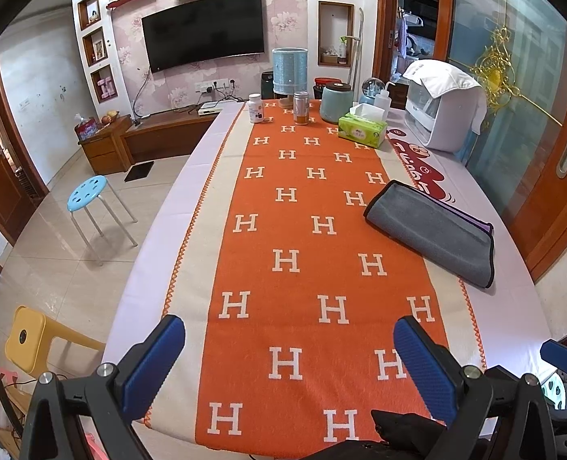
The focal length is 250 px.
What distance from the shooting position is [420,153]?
0.68 m

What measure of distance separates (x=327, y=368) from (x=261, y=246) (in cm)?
23.6

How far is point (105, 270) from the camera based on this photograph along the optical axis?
4.321ft

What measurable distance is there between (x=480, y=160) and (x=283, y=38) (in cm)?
185.4

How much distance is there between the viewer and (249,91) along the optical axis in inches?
81.32

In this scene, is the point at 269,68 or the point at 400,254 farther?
the point at 269,68

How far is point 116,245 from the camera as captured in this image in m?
1.45

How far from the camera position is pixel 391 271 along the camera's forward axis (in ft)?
1.30

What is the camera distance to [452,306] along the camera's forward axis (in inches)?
13.31

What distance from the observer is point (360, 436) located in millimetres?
223

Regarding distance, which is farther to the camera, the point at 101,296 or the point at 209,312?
the point at 101,296

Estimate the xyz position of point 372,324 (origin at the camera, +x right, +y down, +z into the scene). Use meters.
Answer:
(0.132, 0.138, 0.333)

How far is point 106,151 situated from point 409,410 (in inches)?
107.12

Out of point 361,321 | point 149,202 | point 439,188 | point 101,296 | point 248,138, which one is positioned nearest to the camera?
point 361,321

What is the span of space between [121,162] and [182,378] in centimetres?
241.6

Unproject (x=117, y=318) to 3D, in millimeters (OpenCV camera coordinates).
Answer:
(-289, 147, 342)

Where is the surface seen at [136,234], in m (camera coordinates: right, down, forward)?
(-1.013, 0.013, 1.511)

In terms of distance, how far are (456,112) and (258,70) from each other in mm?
1888

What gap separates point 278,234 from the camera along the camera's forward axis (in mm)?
459

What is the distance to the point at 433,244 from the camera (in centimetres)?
41.1

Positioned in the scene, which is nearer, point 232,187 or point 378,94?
point 232,187

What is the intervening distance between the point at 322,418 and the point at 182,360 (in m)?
0.21

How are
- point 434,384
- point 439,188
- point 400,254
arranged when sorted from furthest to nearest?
point 439,188
point 400,254
point 434,384
